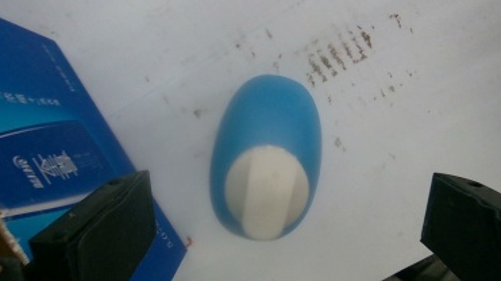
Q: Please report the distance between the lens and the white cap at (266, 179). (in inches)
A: 4.2 in
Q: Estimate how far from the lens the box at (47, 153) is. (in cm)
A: 19.1 cm
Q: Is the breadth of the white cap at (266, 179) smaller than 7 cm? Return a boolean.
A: true
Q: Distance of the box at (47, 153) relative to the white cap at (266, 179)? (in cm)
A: 16.5 cm
